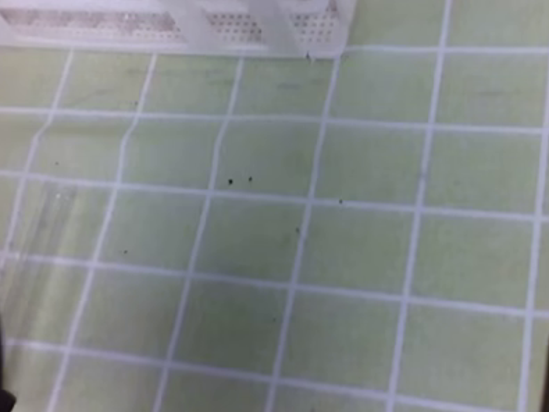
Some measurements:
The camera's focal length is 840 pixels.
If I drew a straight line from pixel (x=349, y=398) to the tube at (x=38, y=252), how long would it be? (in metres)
Straight line: 0.161 metres.
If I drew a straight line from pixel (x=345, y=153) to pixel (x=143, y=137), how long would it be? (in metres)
Straight line: 0.099 metres.
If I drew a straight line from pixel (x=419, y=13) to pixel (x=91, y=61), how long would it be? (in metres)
Straight line: 0.165 metres.
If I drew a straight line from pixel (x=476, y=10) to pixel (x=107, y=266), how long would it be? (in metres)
Straight line: 0.201 metres.
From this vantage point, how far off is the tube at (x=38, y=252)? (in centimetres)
Maybe 39.1 centimetres.
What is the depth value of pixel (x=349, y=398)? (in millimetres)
326 millimetres from the camera.
